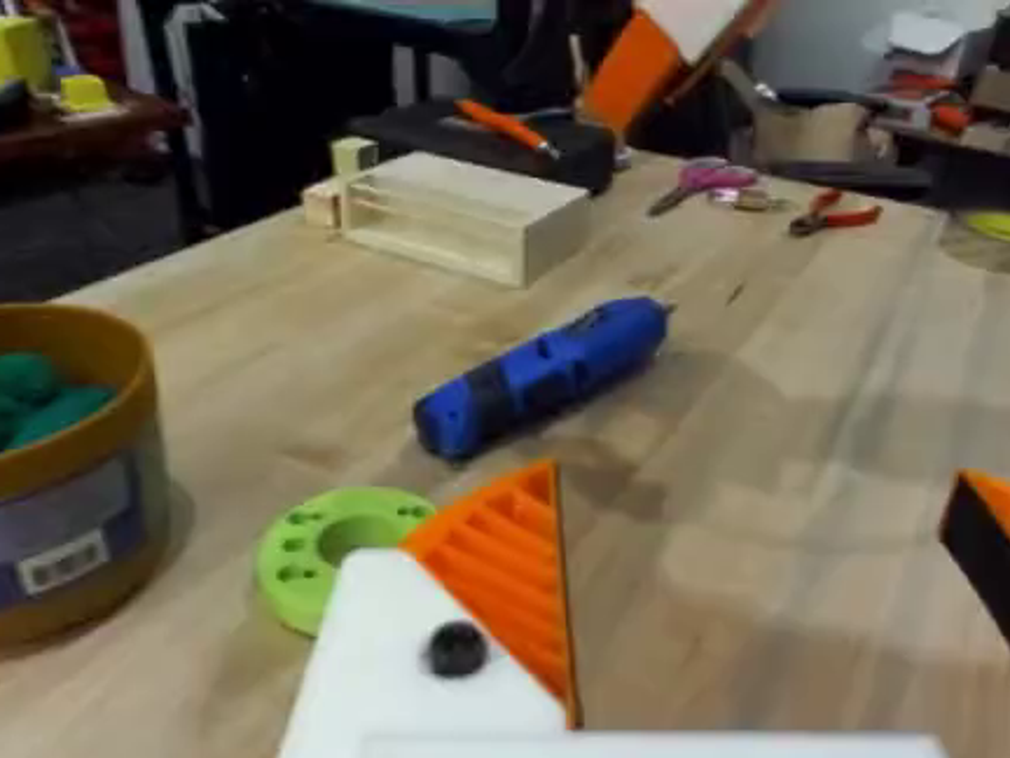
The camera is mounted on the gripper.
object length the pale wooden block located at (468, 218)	21.5 cm.
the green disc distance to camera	40.4 cm.
